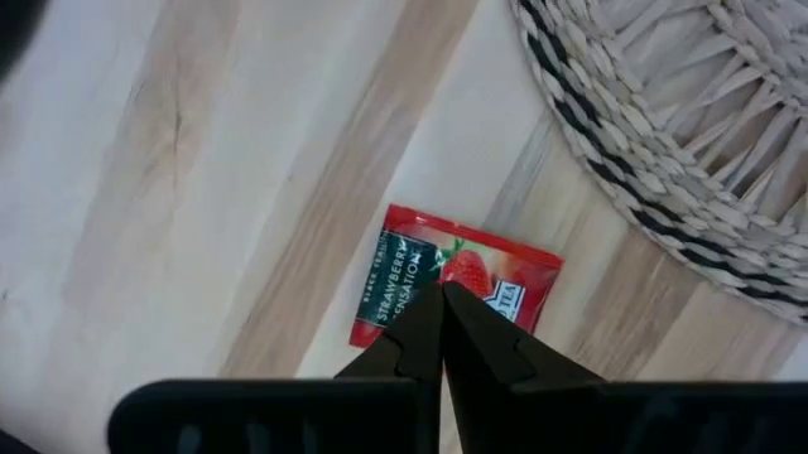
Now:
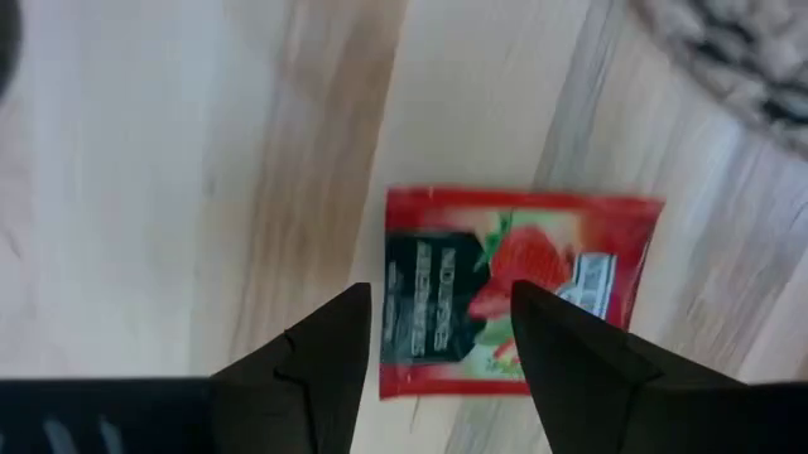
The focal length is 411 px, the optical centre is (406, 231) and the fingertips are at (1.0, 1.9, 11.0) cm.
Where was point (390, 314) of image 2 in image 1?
[371, 284]
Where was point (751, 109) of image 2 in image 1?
[631, 213]
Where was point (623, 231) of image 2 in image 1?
[532, 274]
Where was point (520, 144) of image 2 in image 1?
[478, 197]
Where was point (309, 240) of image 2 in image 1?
[337, 222]
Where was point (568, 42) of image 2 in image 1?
[519, 145]
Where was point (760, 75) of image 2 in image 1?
[635, 193]
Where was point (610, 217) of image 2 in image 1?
[525, 262]
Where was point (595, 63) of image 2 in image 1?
[534, 160]
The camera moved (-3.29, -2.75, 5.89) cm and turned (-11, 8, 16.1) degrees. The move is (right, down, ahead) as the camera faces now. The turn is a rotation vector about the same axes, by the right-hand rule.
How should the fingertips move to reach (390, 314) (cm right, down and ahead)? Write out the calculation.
Same point in image 1: (371, 284)
Lens distortion: small
Corrected for the turn = (371, 284) rotated by (11, -8, -16.1) degrees = (319, 222)
Parallax in y = 222 - 314 = -92 px
Pixels from centre = 222 - 231 = -9 px
Depth = (focal length * move down - pixels from centre * move ahead) / parallax = (411 * (-2.75) - (-9) * 5.89) / (-92) = (-1130.25 - (-53.01)) / (-92) = -1077.24 / (-92) = 11.7 cm
Right of the camera = (x - centre x) * depth / focal length = (390 - 406) * 11.7 / 411 = -0.5 cm
Down from the camera = (y - centre y) * depth / focal length = (314 - 231) * 11.7 / 411 = 2.4 cm
Offset = (right, down, depth) - fingertips = (-0.5, 2.4, 11.7) - (1.0, 1.9, 11.0) = (-1.5, 0.5, 0.7) cm
Between the fingers? maybe
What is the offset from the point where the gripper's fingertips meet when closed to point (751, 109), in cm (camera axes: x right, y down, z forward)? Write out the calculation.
Same point in image 1: (631, 213)
Lens distortion: small
Corrected for the turn = (631, 213) rotated by (11, -8, -16.1) degrees = (545, 83)
Parallax in x = 545 - 751 = -206 px
Pixels from centre = 545 - 406 = 139 px
Depth = (focal length * move right - pixels from centre * move ahead) / parallax = (411 * (-3.29) - 139 * 5.89) / (-206) = (-1352.19 - 818.71) / (-206) = -2170.9 / (-206) = 10.5 cm
Right of the camera: about 9.0 cm
Down from the camera: about -3.2 cm
Offset = (right, down, depth) - fingertips = (9.0, -3.2, 10.5) - (1.0, 1.9, 11.0) = (8.0, -5.1, -0.5) cm
Between the fingers? no
